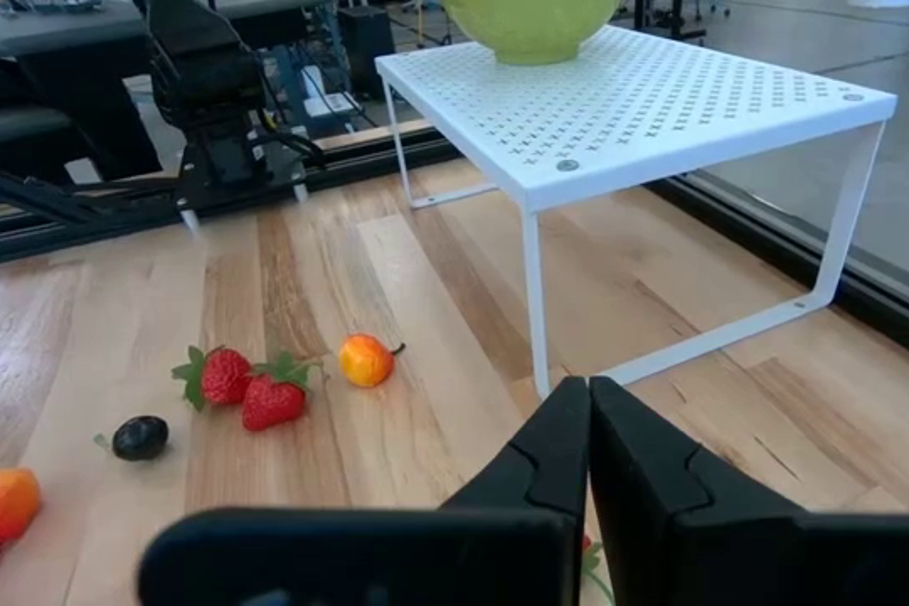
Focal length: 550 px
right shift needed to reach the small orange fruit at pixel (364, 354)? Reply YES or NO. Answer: NO
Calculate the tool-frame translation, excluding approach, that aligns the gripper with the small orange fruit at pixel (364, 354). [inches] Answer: To line the gripper up with the small orange fruit at pixel (364, 354) in its own frame, it should move 4.6 in left and 3.4 in down.
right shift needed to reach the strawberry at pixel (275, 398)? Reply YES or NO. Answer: NO
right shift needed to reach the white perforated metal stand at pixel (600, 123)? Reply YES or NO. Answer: YES
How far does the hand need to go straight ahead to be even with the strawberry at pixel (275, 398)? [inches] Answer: 6.6 in.
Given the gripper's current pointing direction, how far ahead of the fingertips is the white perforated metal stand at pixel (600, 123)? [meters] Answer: The white perforated metal stand at pixel (600, 123): 0.204 m.
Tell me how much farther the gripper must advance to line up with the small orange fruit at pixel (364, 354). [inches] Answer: That'd be 7.8 in.
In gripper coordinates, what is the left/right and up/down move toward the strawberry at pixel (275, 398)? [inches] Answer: To center the strawberry at pixel (275, 398) on the tool axis, the gripper moves 6.2 in left and 3.9 in down.
